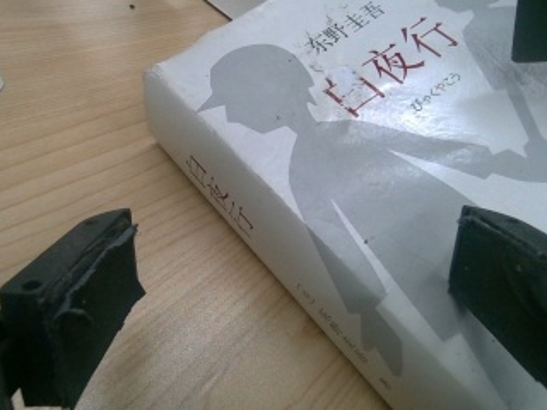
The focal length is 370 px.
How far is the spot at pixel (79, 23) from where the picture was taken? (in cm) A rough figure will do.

21

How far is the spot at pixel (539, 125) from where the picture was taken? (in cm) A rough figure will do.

13

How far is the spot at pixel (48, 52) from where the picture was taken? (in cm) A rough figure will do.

19

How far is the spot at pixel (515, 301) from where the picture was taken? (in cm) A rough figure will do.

7

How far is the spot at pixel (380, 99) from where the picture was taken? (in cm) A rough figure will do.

13

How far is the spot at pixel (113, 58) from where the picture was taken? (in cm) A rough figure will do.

19

